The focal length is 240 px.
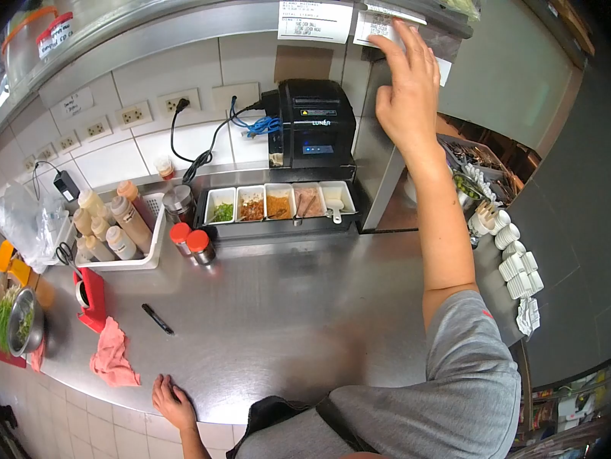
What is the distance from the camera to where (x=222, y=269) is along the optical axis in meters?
0.650

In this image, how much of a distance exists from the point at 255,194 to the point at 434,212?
1.910 ft

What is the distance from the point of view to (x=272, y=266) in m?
0.662

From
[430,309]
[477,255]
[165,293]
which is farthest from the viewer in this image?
[477,255]

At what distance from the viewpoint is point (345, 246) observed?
2.366 ft

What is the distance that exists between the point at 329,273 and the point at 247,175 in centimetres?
41.9

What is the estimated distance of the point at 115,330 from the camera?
46.1 centimetres

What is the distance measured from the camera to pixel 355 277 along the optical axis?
659 mm

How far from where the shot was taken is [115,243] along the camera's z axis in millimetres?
490

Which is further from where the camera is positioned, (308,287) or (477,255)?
(477,255)

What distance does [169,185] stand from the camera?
68.8cm

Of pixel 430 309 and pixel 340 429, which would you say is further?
pixel 430 309

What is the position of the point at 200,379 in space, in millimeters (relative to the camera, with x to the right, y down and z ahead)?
(-254, 364, 448)

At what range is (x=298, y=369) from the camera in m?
0.502

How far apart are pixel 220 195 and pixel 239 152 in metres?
0.153

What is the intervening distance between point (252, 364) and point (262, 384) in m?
0.056

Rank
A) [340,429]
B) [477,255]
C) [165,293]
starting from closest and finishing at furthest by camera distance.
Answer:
[340,429]
[165,293]
[477,255]

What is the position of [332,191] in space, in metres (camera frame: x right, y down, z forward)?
(0.089, -0.127, 0.784)

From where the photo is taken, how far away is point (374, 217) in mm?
696

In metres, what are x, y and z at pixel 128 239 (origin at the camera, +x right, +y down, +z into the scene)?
(-0.505, 0.025, 0.532)

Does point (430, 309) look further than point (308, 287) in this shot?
No

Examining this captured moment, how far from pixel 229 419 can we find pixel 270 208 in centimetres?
61.5

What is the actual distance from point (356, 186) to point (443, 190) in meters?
0.494
